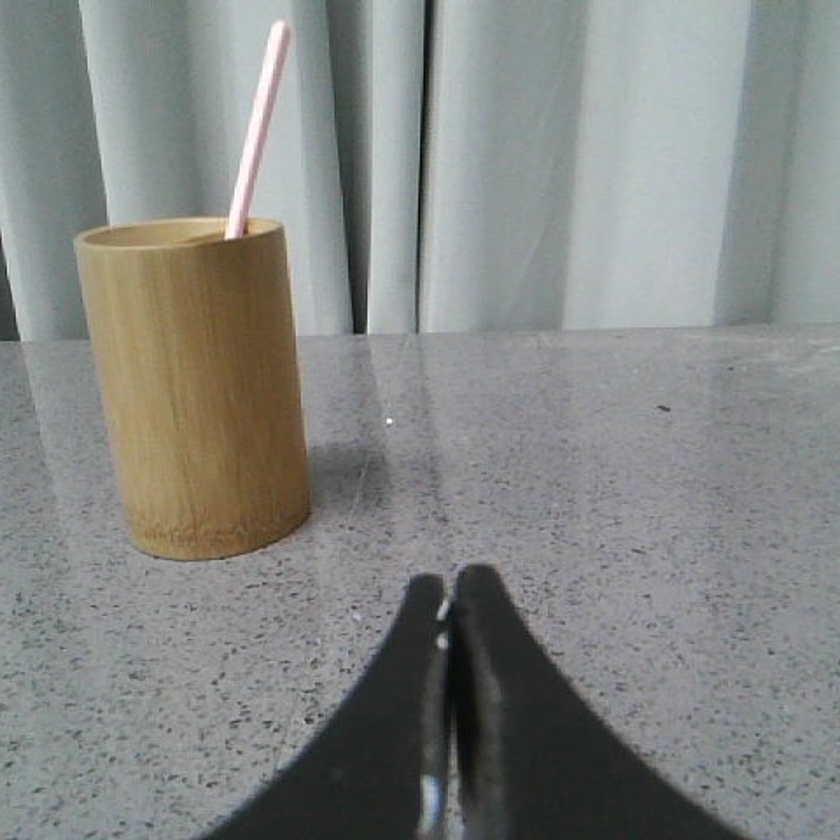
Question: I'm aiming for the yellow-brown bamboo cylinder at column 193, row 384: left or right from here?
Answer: left

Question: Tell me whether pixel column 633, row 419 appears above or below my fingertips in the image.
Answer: above

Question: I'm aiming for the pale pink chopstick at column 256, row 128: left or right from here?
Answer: left

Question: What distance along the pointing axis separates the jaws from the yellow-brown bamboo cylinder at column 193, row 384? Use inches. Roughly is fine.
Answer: 8 inches

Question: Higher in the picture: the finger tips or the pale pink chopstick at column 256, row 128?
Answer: the pale pink chopstick at column 256, row 128

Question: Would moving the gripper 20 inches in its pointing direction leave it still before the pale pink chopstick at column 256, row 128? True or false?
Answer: false

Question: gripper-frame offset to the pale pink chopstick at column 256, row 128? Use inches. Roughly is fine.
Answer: 4 inches left, 2 inches up, 12 inches forward

